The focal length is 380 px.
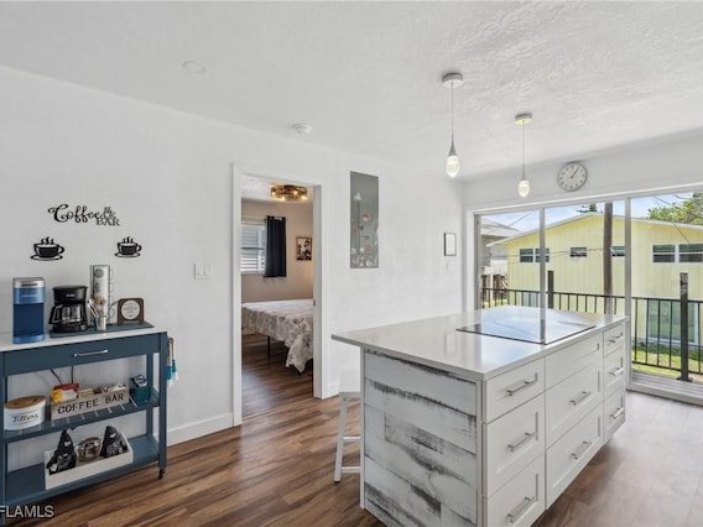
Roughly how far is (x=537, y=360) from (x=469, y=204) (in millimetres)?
3610

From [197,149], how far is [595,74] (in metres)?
2.66

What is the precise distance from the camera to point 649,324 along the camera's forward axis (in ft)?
12.3

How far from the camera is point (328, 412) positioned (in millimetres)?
3238

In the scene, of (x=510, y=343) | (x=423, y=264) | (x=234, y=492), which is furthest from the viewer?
(x=423, y=264)

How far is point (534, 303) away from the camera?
180 inches

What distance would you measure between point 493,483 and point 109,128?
2.93 meters

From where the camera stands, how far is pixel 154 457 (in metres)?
2.31

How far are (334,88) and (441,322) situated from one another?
5.38ft

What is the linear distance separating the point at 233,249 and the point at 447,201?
295 cm

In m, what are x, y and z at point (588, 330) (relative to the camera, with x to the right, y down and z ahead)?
(1.36, 0.39, 2.11)

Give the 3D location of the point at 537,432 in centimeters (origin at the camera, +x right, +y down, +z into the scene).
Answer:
(87, 79, 172)

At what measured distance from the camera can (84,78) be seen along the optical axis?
2.29m

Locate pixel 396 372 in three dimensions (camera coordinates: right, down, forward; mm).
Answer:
(213, 510, 1751)

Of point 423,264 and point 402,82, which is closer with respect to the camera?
point 402,82

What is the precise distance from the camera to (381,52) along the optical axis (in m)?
1.95

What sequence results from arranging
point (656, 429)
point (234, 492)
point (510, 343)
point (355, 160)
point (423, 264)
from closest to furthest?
1. point (510, 343)
2. point (234, 492)
3. point (656, 429)
4. point (355, 160)
5. point (423, 264)

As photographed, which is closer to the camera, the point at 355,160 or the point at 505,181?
the point at 355,160

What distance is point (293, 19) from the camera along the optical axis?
5.59 feet

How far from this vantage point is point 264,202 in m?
6.66

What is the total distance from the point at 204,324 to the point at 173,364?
0.44 meters

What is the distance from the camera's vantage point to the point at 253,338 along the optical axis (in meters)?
6.15
